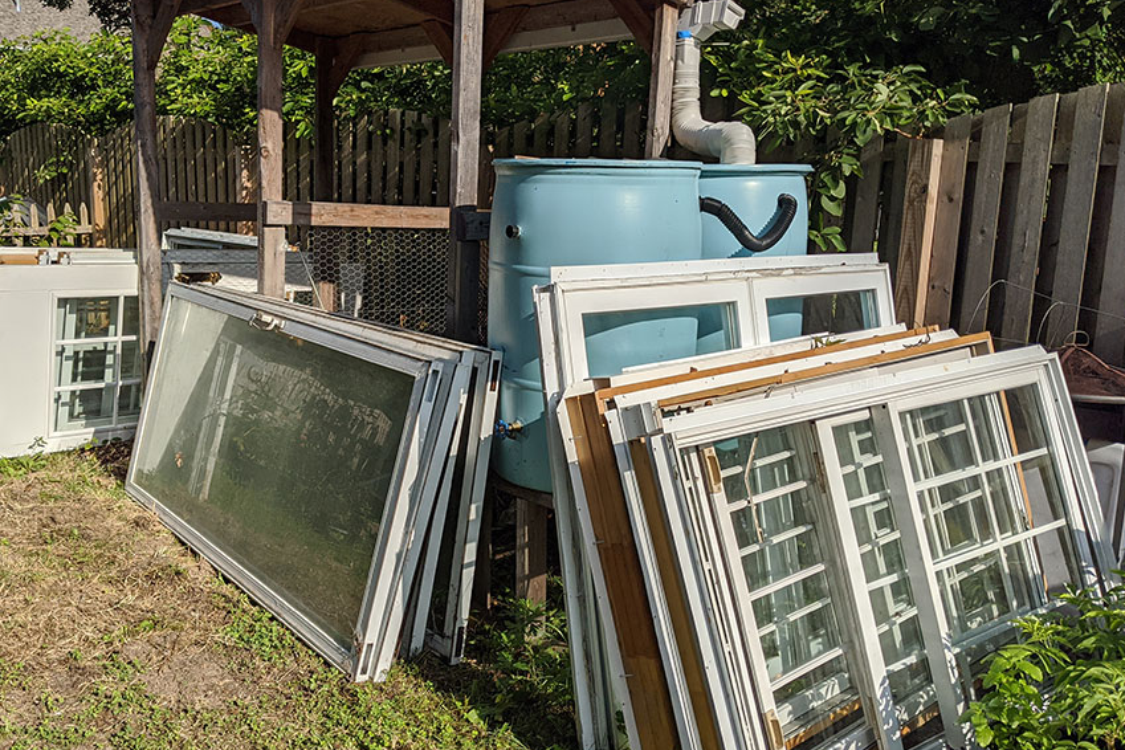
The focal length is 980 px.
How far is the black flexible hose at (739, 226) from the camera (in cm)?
388.5
